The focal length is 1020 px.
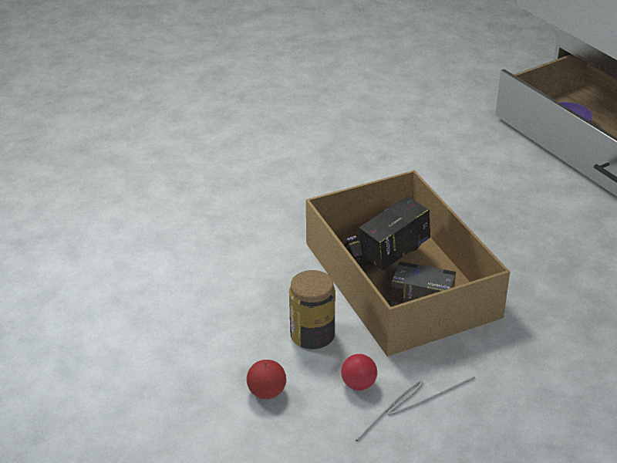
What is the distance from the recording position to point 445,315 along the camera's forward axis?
1944mm

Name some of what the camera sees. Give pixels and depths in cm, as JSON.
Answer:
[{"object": "jar", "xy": [312, 309], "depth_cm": 188.8}, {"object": "box", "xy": [395, 232], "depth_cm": 198.4}]

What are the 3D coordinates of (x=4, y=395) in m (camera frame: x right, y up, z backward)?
(-0.559, -0.301, -1.872)

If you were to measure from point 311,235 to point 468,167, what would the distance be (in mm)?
492

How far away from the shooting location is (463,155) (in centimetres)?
248.5

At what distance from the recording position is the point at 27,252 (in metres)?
2.204

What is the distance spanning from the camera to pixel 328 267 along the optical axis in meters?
2.123

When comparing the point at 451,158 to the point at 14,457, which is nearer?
the point at 14,457

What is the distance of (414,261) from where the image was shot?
85.09 inches

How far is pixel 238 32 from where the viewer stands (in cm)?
302.0

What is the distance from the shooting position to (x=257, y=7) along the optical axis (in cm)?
315.2

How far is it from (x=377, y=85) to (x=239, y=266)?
83.4cm

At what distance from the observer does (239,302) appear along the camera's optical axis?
2069mm

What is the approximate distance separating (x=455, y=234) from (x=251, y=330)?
0.469 metres

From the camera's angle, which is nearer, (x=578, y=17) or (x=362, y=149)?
(x=578, y=17)

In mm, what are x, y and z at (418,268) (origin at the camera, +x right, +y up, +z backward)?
(219, -74, -2028)

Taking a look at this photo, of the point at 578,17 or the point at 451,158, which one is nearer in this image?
the point at 578,17

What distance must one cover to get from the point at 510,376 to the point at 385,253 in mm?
336
